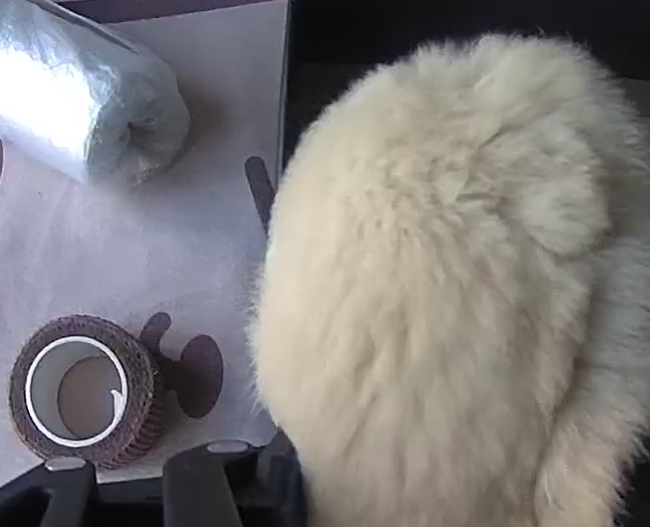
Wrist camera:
<question>depth of the spot at (640, 465)
Use a full sentence.</question>
<answer>From the viewpoint of this photo, the spot at (640, 465) is 9.7 cm away.</answer>
<question>Give the 3D distance separating the spot at (417, 13) and the spot at (161, 213). Use a full sentence.</question>
<answer>The actual distance between the spot at (417, 13) and the spot at (161, 213) is close to 9.9 cm.</answer>
<question>How distant is the spot at (110, 289) from the spot at (640, 465)? Use a full sentence.</question>
<answer>Going straight from the spot at (640, 465) to the spot at (110, 289) covers 16.9 cm.</answer>
<question>Is it the spot at (417, 13) or the spot at (110, 289) that's closer to the camera? Use a full sentence.</question>
<answer>Between the spot at (110, 289) and the spot at (417, 13), the nearer to the camera turns out to be the spot at (417, 13).</answer>
